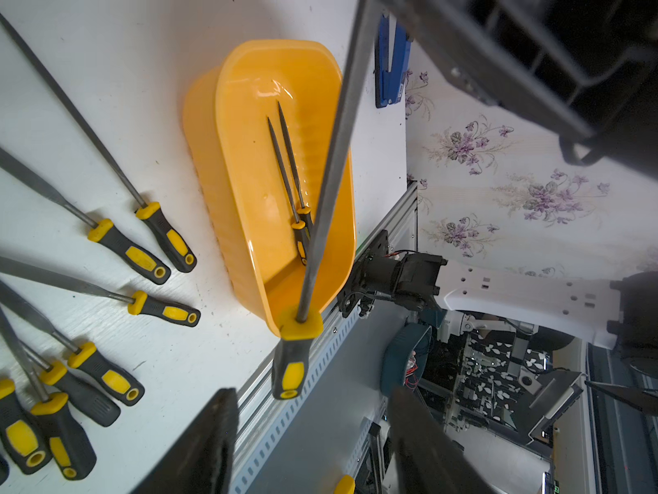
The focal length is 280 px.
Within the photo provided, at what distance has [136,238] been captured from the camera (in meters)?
0.203

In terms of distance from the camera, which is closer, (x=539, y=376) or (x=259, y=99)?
(x=259, y=99)

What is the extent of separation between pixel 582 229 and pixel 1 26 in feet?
2.814

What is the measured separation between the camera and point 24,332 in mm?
159

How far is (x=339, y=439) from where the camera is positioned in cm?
59.1

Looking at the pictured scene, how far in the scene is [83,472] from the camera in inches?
7.03

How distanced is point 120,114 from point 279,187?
0.163 m

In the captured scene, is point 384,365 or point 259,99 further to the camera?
point 384,365

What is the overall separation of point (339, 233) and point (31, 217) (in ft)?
0.919

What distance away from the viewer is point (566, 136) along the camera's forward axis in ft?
0.257

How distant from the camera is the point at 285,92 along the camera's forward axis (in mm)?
296

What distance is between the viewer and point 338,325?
1.625 ft

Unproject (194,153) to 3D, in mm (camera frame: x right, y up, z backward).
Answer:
(-109, 70, -217)

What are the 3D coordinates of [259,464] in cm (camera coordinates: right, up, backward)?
(-9.5, -27.5, -37.5)

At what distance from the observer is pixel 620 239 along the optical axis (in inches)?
23.16

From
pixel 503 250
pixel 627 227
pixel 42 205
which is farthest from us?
pixel 503 250

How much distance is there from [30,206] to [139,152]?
0.229 feet

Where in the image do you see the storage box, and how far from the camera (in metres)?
[264,73], 0.267 metres
